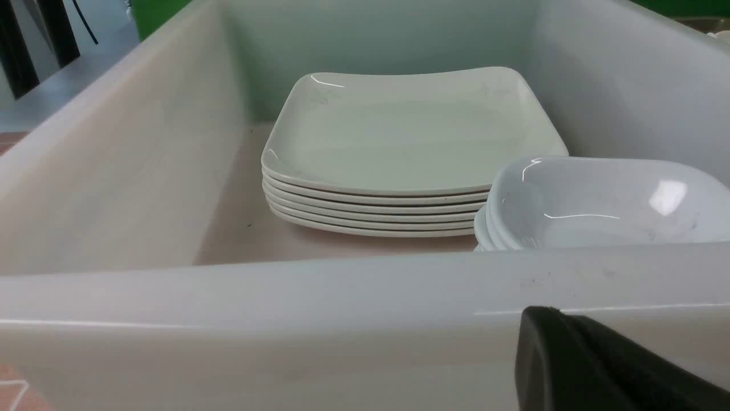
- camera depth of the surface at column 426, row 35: 568 millimeters
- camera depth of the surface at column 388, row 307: 141 millimeters
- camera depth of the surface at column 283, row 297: 146 millimeters
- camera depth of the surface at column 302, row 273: 152 millimeters
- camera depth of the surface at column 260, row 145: 544 millimeters
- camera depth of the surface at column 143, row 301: 147 millimeters
